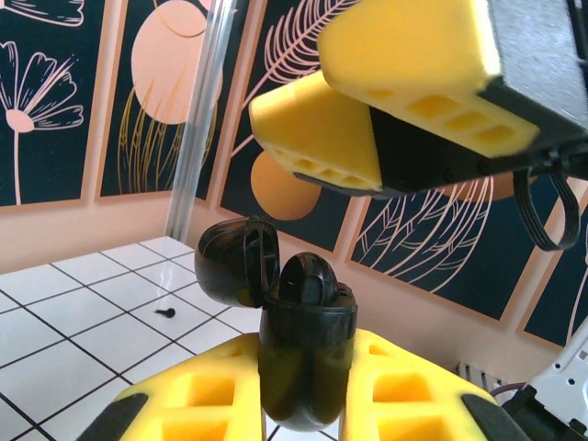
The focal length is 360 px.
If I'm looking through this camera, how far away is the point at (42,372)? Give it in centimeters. About 42.8 cm from the camera.
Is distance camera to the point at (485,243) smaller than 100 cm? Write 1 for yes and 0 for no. 1
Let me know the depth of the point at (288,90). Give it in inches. 5.4 in.
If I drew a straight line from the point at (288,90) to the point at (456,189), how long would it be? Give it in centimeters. approx 63.4 cm
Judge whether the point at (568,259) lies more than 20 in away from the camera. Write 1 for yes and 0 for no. 1
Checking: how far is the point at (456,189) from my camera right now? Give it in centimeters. Somewhere near 68.8 cm.
